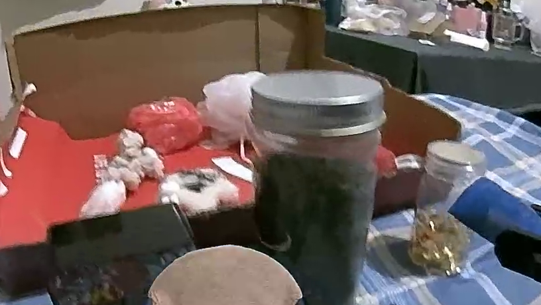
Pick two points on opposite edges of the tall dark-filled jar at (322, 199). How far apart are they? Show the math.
Physical size ~ 5.2 cm
Edge pixels: (256, 195), (373, 203)
Size in pixels = sqrt((373 - 256)**2 + (203 - 195)**2) = 117 px
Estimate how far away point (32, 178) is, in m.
0.318
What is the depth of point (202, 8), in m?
0.428
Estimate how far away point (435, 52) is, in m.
0.862
